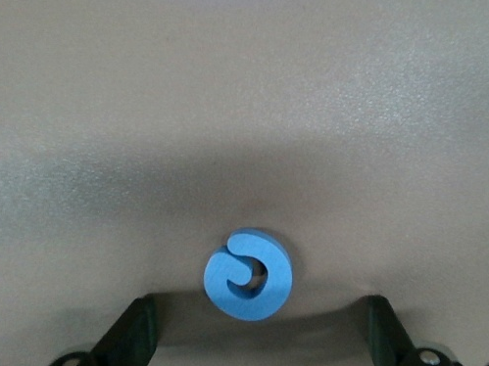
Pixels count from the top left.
(1) State the distance between the gripper fingertips and the blue curled letter @ (228, 267). I need it in centimeters. Roughly is fine.
Solution: Around 4 centimeters to the blue curled letter @ (228, 267).
